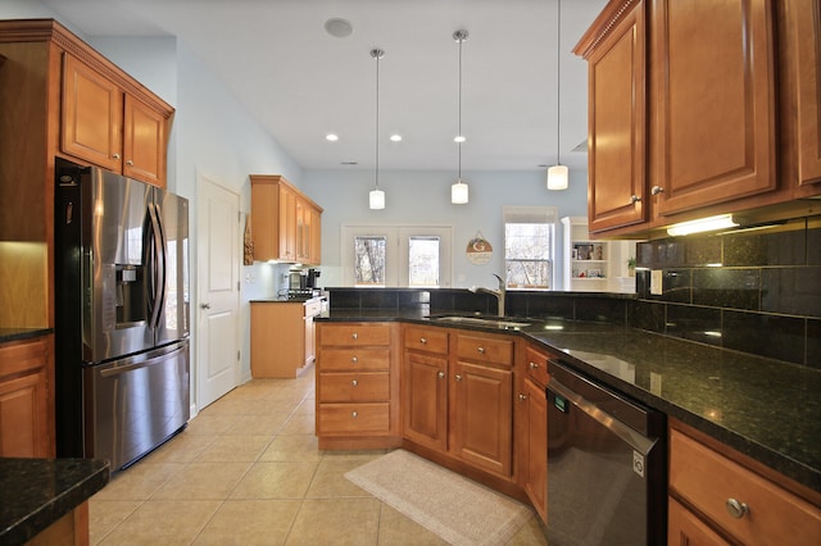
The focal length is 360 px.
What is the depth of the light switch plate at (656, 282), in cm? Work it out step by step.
Opposite edges: (656, 269), (656, 295)
True size ≈ 12.8 cm
Size in pixels = 295 - 269 = 26 px
Distance = focal length * true size / size in pixels = 360 * 12.8 / 26 = 177.2 cm
